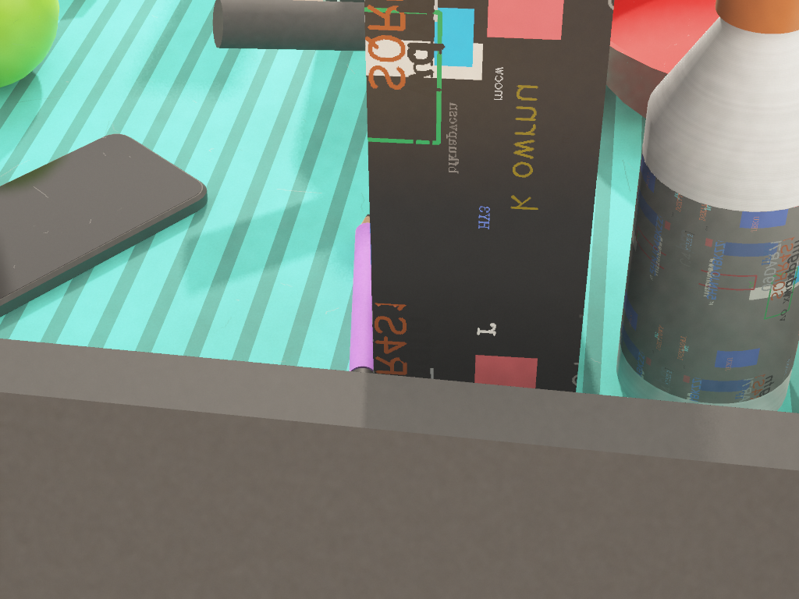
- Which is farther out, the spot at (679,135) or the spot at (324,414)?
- the spot at (679,135)
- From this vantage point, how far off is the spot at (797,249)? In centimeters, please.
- 47.1 centimeters
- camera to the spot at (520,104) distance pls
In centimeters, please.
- 36.2 centimeters
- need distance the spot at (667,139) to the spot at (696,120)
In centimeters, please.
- 1.2 centimeters
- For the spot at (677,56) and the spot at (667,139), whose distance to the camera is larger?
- the spot at (677,56)
